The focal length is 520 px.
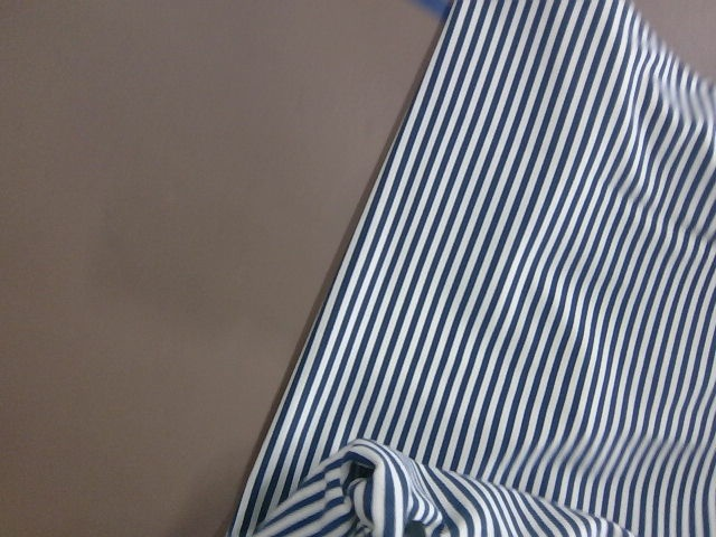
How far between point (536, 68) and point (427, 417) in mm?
178

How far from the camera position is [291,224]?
9.44 inches

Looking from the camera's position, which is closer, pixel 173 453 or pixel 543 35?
pixel 173 453

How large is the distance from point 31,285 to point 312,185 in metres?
0.130

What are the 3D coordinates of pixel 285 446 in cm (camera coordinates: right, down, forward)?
(-3.3, 7.9, 23.3)

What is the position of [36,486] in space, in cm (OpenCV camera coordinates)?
(-13.8, 9.2, 22.2)

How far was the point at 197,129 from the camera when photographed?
0.238 metres

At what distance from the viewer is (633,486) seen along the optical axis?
0.258 meters

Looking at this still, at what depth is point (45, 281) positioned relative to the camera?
227 millimetres

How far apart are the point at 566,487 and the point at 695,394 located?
8.2cm

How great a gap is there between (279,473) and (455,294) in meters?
0.115

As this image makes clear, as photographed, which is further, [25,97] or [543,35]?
[543,35]

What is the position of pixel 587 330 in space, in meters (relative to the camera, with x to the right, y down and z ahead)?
(0.113, 0.029, 0.257)

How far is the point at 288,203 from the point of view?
240mm

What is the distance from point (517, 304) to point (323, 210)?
4.08 inches

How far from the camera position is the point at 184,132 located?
0.237 m

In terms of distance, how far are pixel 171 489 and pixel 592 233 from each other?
0.232m

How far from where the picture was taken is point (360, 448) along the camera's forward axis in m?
0.201

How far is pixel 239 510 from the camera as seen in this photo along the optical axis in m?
0.230

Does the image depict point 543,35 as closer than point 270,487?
No

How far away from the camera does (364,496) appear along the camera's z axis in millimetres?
185
